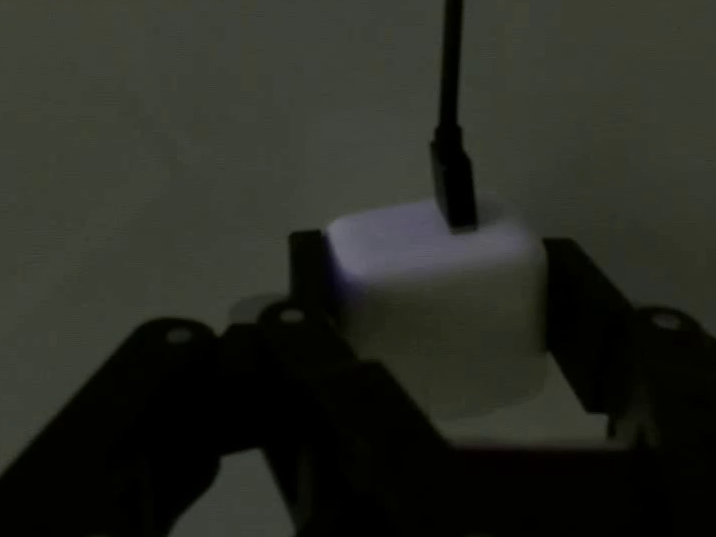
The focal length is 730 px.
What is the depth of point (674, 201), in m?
0.198
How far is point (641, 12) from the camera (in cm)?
17.3
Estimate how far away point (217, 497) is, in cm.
23.8
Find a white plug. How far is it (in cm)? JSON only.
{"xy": [440, 288], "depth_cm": 14.5}
